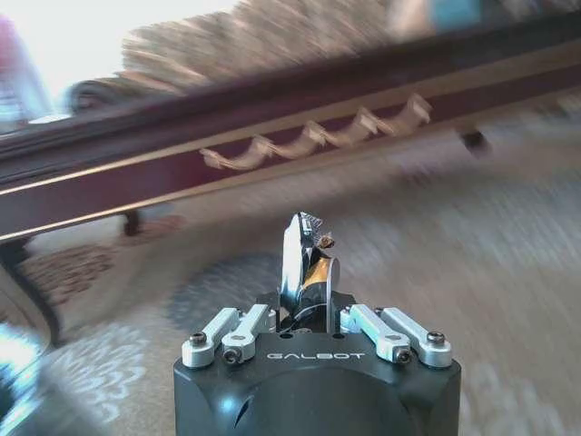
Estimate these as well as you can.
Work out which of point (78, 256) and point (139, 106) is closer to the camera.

The closer one is point (139, 106).

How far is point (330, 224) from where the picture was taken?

112.7 centimeters or so.

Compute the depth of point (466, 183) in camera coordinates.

117.6 centimeters, roughly.

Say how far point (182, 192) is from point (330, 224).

I'd say 54.0 centimeters.

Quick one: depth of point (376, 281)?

Roughly 82.4 centimeters from the viewpoint.

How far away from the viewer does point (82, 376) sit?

Maybe 75.5 centimeters.

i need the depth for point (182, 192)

The camera is 72.5 centimeters from point (182, 192).

